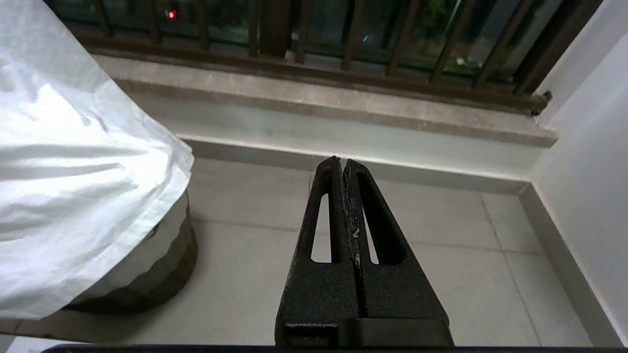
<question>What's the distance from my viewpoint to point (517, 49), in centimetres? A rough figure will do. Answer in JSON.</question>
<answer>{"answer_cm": 91}</answer>
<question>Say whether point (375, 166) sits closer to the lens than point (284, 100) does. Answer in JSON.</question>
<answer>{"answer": false}</answer>
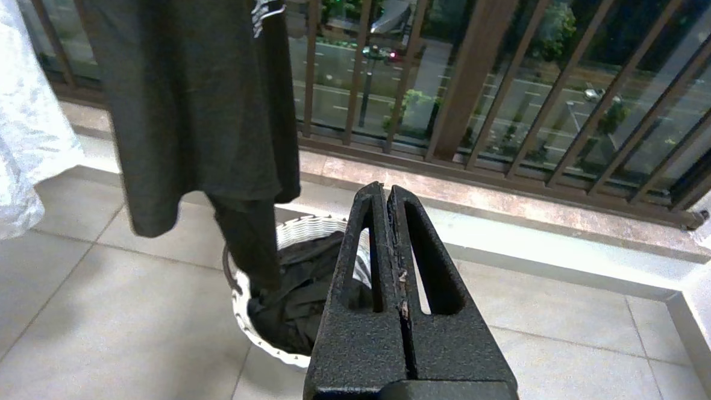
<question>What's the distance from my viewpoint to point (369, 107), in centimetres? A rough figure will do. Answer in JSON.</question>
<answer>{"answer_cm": 117}</answer>
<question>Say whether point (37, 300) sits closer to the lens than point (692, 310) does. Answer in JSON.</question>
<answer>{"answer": true}</answer>
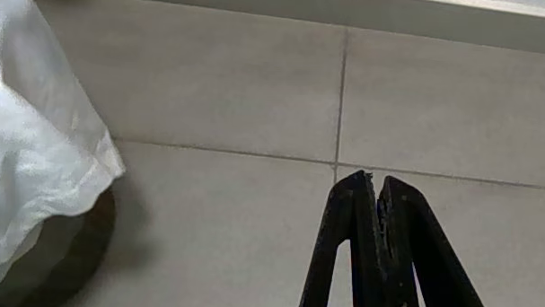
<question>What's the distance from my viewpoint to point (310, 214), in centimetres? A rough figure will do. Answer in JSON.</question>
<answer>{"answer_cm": 78}</answer>
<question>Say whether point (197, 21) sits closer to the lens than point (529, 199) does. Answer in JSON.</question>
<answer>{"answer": false}</answer>
